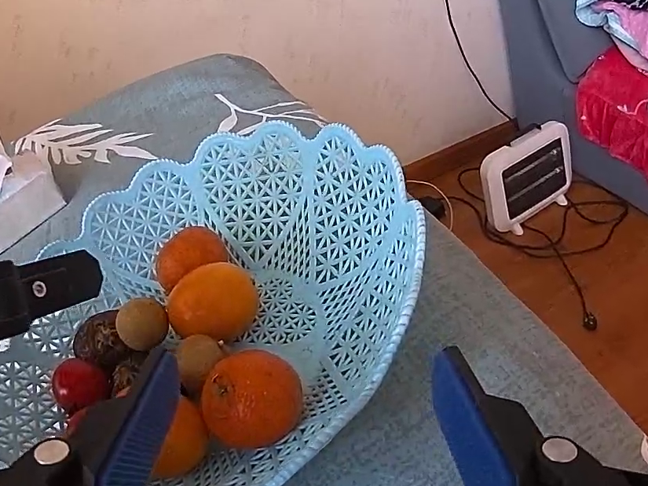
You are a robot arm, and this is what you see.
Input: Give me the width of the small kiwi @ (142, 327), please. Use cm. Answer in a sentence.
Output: I'd put it at 2.4 cm.
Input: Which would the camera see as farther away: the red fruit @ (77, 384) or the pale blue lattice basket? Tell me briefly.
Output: Looks like the pale blue lattice basket.
